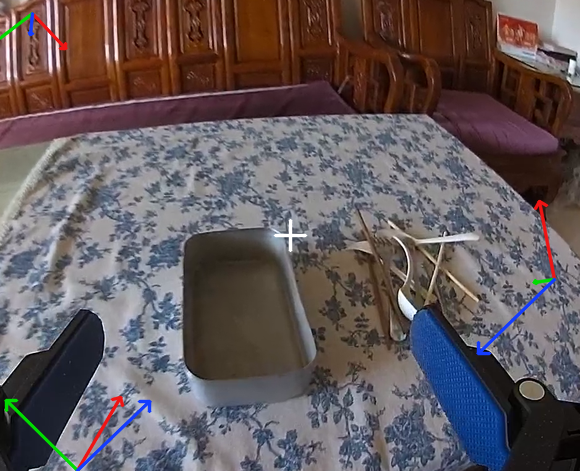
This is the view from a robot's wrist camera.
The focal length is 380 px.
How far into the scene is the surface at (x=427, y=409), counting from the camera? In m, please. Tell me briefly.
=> 0.345 metres, roughly.
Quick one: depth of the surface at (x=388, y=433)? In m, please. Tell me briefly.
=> 0.325 metres.
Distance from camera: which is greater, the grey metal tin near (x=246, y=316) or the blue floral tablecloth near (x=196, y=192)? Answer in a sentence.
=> That would be the blue floral tablecloth.
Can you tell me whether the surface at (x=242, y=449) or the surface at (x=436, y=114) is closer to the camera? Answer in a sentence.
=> That's the surface at (x=242, y=449).
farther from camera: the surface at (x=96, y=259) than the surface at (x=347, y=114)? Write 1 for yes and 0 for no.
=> 0
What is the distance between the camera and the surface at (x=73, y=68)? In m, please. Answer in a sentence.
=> It's roughly 1.269 metres from the lens.
